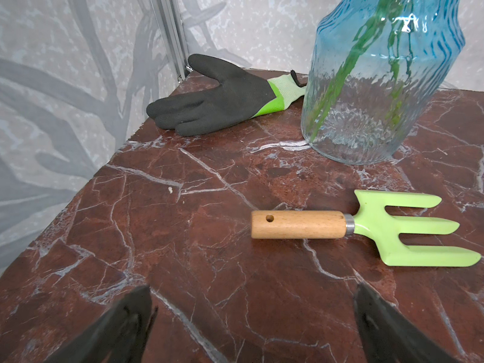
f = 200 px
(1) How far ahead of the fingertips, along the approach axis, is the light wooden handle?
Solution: 7.2 centimeters forward.
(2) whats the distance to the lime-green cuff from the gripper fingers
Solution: About 25.2 centimeters straight-line.
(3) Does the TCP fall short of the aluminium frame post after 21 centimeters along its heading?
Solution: yes
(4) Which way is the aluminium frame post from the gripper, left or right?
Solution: From what I can see, left.
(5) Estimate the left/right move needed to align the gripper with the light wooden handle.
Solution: About 4.4 centimeters to the right, I think.
